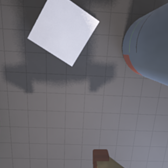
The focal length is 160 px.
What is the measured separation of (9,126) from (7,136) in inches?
0.58

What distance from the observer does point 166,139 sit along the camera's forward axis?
21.1 centimetres

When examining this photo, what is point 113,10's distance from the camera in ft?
0.589

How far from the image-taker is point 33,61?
0.613 ft

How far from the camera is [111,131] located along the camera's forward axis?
0.207m

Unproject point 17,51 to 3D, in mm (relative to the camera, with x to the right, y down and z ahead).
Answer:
(-73, -35, 184)

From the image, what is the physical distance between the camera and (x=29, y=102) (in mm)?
196

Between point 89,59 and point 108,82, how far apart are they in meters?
0.034

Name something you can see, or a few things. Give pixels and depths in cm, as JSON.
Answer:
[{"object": "cube", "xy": [63, 28], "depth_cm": 14.0}]

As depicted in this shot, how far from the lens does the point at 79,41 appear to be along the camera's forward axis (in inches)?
5.59

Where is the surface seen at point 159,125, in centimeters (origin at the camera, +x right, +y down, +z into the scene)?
(9.8, 5.4, 20.7)

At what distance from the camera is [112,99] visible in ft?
0.651

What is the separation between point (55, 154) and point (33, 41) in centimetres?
14.7

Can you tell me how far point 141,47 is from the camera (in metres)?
0.126

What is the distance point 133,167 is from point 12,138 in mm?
168
